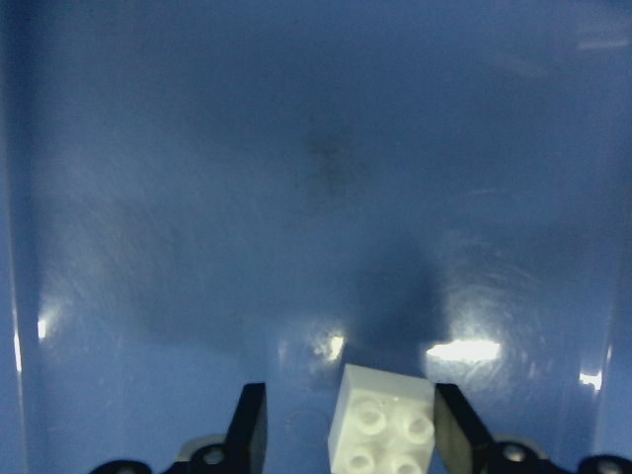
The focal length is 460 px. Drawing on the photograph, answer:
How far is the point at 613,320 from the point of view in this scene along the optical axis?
6.53 inches

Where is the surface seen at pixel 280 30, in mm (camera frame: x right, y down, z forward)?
(-12, -69, 151)

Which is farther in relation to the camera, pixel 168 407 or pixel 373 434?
pixel 168 407

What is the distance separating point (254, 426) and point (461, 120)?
117 mm

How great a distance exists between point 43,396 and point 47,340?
0.023 m

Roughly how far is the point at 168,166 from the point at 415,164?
0.280ft

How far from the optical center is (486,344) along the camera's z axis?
169 millimetres

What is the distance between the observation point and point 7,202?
160 millimetres

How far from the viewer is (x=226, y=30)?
0.497ft

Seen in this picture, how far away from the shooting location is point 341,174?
0.159 meters

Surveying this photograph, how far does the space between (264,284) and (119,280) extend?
0.171ft

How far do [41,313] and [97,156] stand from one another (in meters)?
0.062

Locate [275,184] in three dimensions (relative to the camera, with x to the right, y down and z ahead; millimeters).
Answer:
(-15, -19, 160)

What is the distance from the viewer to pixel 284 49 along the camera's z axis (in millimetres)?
152

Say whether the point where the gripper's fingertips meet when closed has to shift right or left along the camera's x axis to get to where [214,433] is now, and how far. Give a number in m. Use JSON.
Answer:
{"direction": "left", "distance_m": 0.052}

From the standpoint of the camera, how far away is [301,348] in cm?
16.9

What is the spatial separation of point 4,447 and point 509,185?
20.7 centimetres

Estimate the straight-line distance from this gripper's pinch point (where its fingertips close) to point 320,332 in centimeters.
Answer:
2.7

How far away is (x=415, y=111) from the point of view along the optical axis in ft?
0.509

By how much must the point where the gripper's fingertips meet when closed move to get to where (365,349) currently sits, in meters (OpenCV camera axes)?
(0.005, -0.017, 0.009)

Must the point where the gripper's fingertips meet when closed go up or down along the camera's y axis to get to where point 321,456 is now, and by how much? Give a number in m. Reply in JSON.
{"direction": "down", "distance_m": 0.027}

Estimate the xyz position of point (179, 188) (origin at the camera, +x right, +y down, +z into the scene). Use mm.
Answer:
(-49, -18, 160)

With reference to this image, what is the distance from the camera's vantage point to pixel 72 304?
167 millimetres
